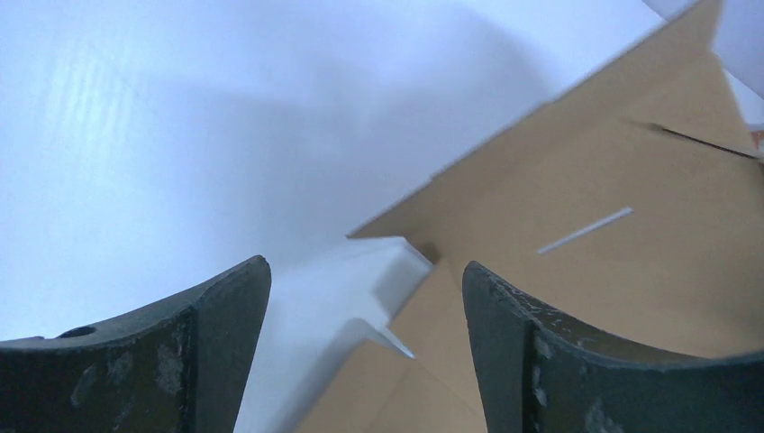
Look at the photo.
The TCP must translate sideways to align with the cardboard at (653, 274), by 17.4 centimetres right.
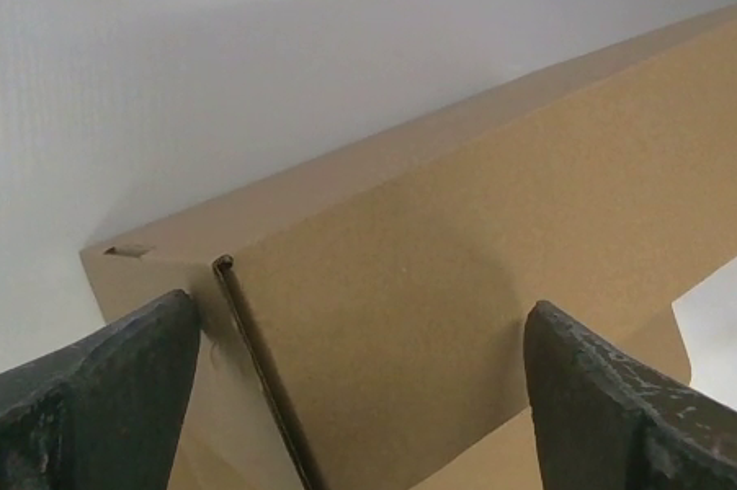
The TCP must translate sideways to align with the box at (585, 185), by 5.4 centimetres right.
